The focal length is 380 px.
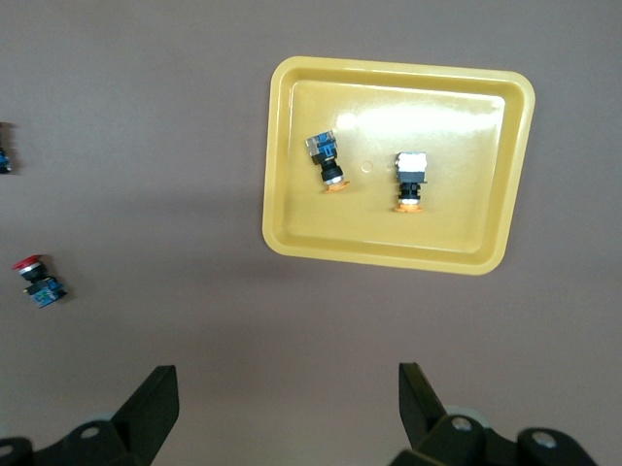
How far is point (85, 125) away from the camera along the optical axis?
1.792 ft

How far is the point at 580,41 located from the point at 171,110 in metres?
0.540

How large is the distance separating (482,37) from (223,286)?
495 millimetres

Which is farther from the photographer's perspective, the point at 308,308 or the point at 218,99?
the point at 308,308

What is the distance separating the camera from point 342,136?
20.30 inches

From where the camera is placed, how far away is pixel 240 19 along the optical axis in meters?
0.495

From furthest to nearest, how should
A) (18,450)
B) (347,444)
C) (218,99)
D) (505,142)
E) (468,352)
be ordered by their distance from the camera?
(347,444) → (468,352) → (218,99) → (505,142) → (18,450)

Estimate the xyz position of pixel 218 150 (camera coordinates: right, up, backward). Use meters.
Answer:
(-0.136, 0.119, -0.535)

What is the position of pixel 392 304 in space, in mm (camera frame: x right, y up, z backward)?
(117, -103, -557)

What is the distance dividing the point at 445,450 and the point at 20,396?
2.696 ft

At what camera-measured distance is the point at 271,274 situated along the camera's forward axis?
1.858 feet

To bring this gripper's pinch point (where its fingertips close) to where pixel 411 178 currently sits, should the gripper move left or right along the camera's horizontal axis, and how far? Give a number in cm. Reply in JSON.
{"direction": "right", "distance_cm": 13.8}

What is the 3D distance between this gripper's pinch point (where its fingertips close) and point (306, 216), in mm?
390

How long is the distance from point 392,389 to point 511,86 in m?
0.461

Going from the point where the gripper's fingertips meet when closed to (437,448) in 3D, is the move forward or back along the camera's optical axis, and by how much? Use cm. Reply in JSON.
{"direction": "back", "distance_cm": 7.0}

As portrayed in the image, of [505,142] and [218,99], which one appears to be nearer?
[505,142]

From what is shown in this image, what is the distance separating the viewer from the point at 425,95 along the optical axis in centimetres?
49.4

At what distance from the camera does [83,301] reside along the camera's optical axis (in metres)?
0.607

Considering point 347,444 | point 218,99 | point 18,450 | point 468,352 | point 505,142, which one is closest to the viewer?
point 18,450

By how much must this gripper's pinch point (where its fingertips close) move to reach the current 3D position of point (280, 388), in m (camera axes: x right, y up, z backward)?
(-0.042, -0.190, -0.441)

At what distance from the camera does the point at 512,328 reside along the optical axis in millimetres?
547

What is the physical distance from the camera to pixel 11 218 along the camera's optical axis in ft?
1.932

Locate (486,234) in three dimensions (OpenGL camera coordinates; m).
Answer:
(0.240, 0.000, -0.519)

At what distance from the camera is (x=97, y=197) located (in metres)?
0.568

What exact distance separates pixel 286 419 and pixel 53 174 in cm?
53.2

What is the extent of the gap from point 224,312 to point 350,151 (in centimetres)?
30.9

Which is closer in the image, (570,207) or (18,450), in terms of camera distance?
(18,450)
